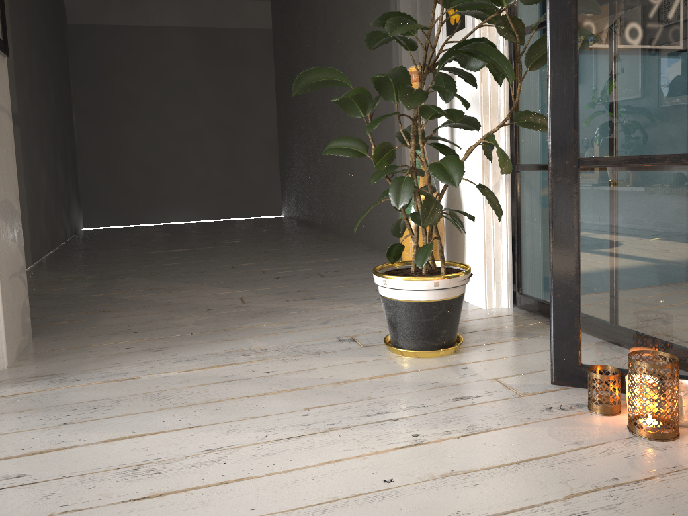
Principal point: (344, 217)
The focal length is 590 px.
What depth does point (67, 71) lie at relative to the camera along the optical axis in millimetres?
7316

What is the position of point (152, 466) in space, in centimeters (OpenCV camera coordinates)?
(-45, 58, 139)

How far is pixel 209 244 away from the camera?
18.1ft

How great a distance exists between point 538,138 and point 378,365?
1189 mm

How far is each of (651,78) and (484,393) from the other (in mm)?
983

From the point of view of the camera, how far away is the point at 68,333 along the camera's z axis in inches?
102

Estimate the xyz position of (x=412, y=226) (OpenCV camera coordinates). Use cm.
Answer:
(32, 4, 273)

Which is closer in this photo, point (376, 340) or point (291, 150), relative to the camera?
point (376, 340)

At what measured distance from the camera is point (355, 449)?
143cm

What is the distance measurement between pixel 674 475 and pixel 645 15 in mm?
1118

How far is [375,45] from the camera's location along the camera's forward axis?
2.30 meters

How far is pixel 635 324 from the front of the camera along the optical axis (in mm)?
1642

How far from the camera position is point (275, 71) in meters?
8.30

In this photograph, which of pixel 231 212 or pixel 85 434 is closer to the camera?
pixel 85 434

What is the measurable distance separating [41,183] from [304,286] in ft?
10.3

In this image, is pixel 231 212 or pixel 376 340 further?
pixel 231 212

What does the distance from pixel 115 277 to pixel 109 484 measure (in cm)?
283

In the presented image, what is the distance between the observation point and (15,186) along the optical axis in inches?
96.0

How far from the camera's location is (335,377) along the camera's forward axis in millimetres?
1915

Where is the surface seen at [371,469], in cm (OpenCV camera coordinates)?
(6, 56, 133)

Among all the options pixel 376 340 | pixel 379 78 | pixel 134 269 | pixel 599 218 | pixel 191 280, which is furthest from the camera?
pixel 134 269

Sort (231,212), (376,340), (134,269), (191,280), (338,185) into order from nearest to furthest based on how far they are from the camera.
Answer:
(376,340) → (191,280) → (134,269) → (338,185) → (231,212)

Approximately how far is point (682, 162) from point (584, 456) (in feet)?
2.59
